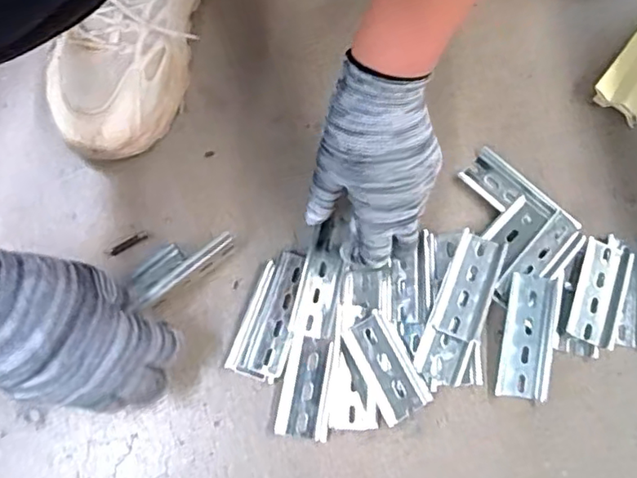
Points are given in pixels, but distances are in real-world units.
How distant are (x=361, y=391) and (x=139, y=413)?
0.155 metres

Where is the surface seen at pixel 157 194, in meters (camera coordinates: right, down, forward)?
(-0.126, -0.040, 0.494)

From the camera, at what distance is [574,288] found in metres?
0.442

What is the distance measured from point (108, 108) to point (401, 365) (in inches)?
11.42

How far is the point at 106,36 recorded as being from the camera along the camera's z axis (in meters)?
0.454

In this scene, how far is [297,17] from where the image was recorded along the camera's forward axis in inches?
20.69

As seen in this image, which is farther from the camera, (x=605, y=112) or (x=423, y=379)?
(x=605, y=112)

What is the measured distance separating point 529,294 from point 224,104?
0.292 m

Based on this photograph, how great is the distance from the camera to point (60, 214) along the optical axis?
49.4cm

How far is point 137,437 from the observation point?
17.83 inches

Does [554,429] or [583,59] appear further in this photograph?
[583,59]

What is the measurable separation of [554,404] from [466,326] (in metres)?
0.084

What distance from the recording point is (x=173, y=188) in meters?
0.495

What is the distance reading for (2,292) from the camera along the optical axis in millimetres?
356

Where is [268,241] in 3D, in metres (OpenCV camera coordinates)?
(-0.037, -0.001, 0.476)

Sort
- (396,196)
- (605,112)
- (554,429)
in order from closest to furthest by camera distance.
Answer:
1. (396,196)
2. (554,429)
3. (605,112)

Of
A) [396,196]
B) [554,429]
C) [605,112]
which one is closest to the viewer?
[396,196]

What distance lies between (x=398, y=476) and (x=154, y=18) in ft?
1.242

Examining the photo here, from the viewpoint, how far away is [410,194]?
39.3 cm

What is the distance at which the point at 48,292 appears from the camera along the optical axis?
1.217 ft

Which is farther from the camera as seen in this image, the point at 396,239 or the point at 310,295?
the point at 310,295

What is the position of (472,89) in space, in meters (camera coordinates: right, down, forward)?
(0.135, -0.131, 0.494)

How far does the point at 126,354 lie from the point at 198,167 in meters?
0.167
